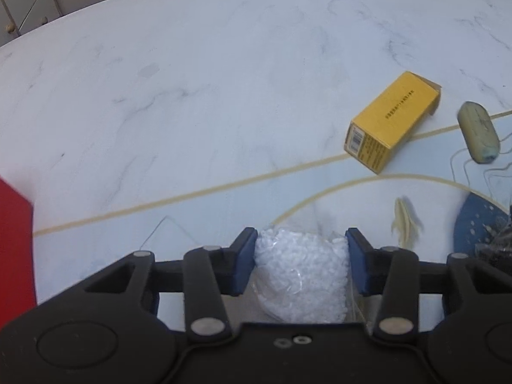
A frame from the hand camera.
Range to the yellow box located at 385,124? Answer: 18.9 centimetres.
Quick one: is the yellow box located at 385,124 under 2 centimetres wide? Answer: No.
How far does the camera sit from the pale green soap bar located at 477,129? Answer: 21.3 centimetres.
